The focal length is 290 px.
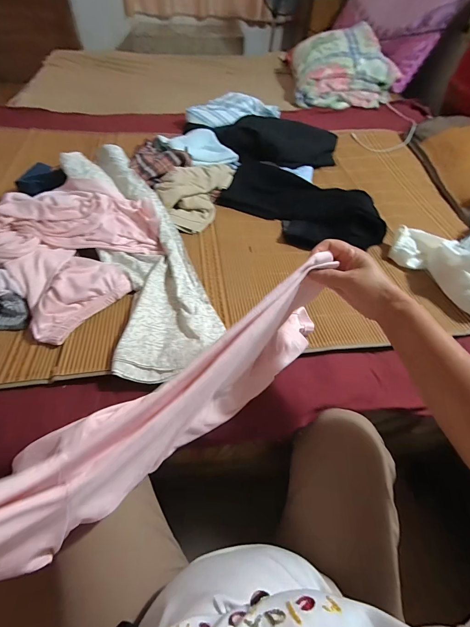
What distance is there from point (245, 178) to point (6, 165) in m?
0.723

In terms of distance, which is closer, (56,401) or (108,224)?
(56,401)

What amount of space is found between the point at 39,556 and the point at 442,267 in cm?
82.3

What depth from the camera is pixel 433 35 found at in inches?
49.50

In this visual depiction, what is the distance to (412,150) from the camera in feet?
3.570

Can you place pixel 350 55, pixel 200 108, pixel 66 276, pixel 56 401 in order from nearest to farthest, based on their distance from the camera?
pixel 56 401 < pixel 66 276 < pixel 200 108 < pixel 350 55

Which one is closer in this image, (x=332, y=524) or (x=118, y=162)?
(x=332, y=524)

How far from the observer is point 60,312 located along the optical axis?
542 millimetres

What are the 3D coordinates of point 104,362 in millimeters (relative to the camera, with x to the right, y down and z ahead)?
(-227, 85, 508)

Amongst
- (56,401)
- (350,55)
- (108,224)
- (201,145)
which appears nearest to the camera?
(56,401)

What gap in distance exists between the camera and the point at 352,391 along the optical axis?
0.524m

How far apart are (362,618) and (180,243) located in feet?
2.151

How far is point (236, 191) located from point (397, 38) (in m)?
1.315

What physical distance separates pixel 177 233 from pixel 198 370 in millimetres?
455

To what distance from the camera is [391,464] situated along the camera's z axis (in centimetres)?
44.0

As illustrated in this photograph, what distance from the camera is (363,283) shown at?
0.371 m

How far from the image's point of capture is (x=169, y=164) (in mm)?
807

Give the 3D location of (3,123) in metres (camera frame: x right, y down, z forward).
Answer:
(-0.859, -0.706, 1.080)

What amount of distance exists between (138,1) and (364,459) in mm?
2950

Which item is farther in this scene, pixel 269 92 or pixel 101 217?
pixel 269 92

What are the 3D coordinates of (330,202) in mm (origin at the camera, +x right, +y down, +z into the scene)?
(247, -287, 748)

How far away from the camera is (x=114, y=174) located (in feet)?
2.622

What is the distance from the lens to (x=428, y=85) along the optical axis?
4.576 feet
